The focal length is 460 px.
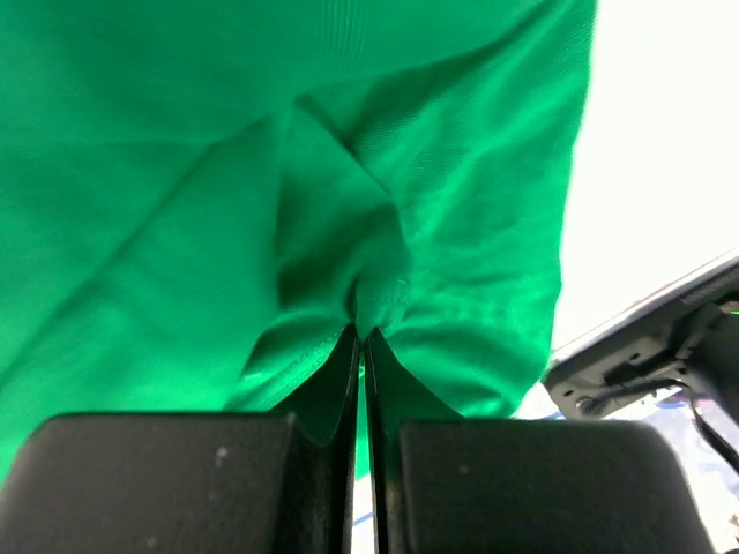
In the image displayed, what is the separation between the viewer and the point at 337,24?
0.105m

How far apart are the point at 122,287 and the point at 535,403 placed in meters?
0.226

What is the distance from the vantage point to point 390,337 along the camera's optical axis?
0.577ft

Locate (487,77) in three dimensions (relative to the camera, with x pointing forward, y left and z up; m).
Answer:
(0.122, -0.032, 0.055)

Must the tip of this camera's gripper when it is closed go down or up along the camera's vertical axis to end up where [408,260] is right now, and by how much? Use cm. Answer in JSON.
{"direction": "up", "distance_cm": 2.5}

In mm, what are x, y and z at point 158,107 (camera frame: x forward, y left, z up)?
(107, 50, 41)

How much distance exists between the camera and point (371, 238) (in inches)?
5.85

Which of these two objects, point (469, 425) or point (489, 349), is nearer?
point (469, 425)

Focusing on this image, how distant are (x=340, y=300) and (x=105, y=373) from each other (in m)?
0.081

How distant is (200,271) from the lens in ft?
0.452

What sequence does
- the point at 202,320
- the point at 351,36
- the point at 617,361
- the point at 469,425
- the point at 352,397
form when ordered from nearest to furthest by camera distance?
the point at 469,425, the point at 352,397, the point at 351,36, the point at 202,320, the point at 617,361

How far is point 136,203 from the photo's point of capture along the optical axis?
0.396 feet

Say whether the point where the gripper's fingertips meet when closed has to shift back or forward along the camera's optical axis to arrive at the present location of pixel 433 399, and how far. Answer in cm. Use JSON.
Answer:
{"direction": "back", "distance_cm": 6.3}

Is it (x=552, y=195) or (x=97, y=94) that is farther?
(x=552, y=195)

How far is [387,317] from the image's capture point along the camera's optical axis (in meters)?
0.168

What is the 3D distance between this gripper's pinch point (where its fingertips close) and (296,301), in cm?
2.5

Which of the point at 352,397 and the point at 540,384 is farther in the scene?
the point at 540,384

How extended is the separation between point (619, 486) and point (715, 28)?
0.167m

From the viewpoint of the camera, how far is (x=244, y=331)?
0.157 metres

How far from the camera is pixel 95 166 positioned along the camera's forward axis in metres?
0.113

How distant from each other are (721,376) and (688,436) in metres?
0.176

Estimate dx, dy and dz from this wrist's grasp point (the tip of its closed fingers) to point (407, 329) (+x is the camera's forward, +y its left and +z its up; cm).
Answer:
(2.8, -1.8, -0.1)

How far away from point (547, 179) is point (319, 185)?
0.074 m

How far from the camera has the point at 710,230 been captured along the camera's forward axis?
20.4 centimetres

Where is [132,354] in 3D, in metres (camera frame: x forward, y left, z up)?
(0.147, 0.078, -0.025)

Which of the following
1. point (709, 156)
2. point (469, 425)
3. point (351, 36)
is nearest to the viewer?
point (469, 425)

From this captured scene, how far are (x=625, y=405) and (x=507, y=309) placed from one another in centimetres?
17.0
